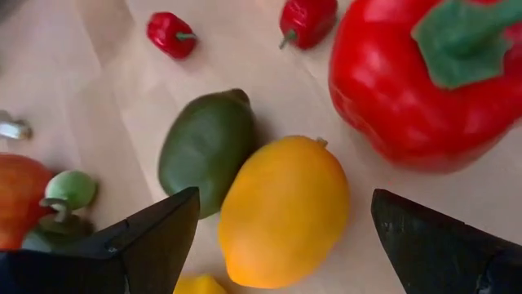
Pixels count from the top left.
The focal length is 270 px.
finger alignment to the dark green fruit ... 40 millimeters to the left, 7 millimeters up
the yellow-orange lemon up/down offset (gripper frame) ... 6 millimeters down
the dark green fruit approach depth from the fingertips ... 33 millimeters
